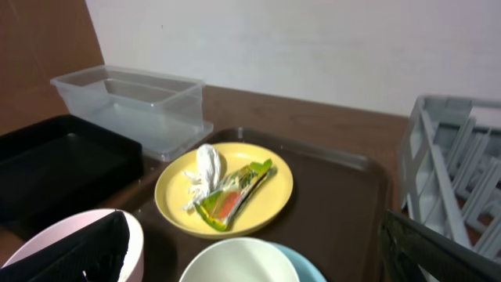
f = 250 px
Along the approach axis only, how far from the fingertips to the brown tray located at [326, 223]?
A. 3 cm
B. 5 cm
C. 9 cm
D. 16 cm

D

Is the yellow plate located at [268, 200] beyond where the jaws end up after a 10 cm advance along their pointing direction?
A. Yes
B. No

A

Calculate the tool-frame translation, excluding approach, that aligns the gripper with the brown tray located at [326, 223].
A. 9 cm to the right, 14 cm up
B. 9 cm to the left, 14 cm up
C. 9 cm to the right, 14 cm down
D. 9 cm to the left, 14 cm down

C

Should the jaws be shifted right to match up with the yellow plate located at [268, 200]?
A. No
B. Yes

B

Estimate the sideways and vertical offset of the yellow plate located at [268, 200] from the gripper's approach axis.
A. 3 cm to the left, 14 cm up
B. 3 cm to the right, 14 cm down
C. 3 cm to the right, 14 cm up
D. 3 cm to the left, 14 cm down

B

